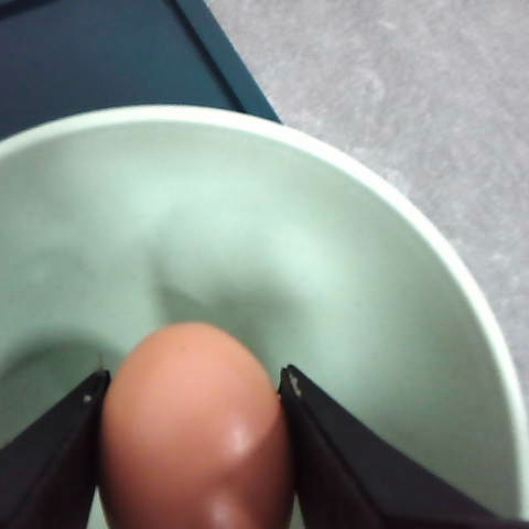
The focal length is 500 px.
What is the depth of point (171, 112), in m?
0.105
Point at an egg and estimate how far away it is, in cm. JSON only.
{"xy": [196, 449], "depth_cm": 9.5}
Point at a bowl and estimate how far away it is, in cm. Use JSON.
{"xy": [103, 226], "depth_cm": 12.5}
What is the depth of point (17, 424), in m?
0.133
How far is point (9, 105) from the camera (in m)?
0.163
